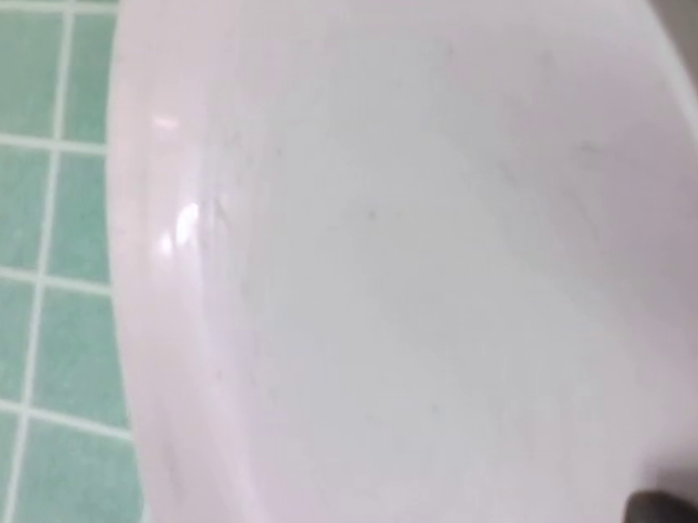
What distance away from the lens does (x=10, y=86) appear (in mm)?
325

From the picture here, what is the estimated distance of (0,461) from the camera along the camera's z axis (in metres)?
0.321

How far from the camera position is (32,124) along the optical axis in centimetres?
32.1

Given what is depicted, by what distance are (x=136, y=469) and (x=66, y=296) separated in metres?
0.059

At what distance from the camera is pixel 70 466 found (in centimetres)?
31.0

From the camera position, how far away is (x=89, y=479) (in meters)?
0.307

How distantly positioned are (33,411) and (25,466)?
0.058 ft

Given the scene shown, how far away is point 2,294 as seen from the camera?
0.324m

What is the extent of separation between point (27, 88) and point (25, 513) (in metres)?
0.137

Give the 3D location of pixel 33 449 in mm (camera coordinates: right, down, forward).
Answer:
(-100, 60, 316)

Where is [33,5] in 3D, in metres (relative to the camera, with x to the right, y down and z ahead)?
(-0.101, -0.082, 0.321)

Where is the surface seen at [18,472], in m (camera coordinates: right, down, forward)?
(-0.106, 0.068, 0.318)

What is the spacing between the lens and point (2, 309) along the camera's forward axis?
32.3cm

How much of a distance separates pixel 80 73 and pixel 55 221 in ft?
0.155

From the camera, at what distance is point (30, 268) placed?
0.319 metres

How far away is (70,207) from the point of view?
1.028ft
